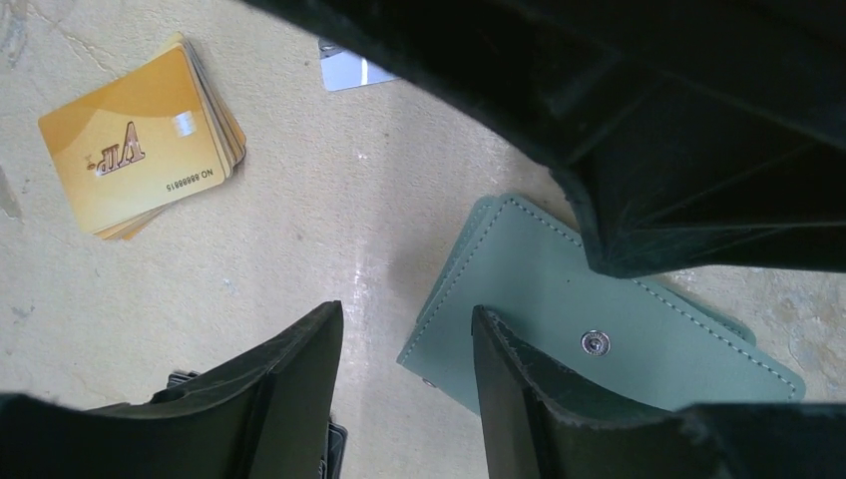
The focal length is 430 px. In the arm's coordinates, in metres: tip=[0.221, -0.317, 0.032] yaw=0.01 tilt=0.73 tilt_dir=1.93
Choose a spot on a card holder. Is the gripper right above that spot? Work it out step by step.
Card holder: pixel (682, 359)
Going straight down, the gripper lands at: (424, 296)
Error right in the picture ≈ 0.092 m
Error up in the picture ≈ -0.013 m
Picture right, in the arm's axes = (cos(yaw), sin(yaw)) = (cos(0.01), sin(0.01)) = (1.000, 0.010)
Picture up, in the arm's axes = (-sin(yaw), cos(yaw)) = (-0.010, 1.000)
Move = error right × picture right + error up × picture up = 0.092 × (1.000, 0.010) + (-0.013) × (-0.010, 1.000) = (0.092, -0.012) m
Goal = tip + move = (0.221, -0.317) + (0.092, -0.012) = (0.313, -0.329) m
Distance to move = √(0.092² + (-0.012)²) = 0.093 m
Lined up (within 0.02 m)? 0.093 ≥ 0.02, so no
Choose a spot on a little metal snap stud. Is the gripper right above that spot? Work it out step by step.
Little metal snap stud: pixel (595, 338)
Going straight down, the gripper lands at: (424, 296)
Error right in the picture ≈ 0.063 m
Error up in the picture ≈ -0.009 m
Picture right, in the arm's axes = (cos(yaw), sin(yaw)) = (cos(0.01), sin(0.01)) = (1.000, 0.010)
Picture up, in the arm's axes = (-sin(yaw), cos(yaw)) = (-0.010, 1.000)
Move = error right × picture right + error up × picture up = 0.063 × (1.000, 0.010) + (-0.009) × (-0.010, 1.000) = (0.063, -0.008) m
Goal = tip + move = (0.221, -0.317) + (0.063, -0.008) = (0.284, -0.325) m
Distance to move = √(0.063² + (-0.008)²) = 0.064 m
Lined up (within 0.02 m)? 0.064 ≥ 0.02, so no
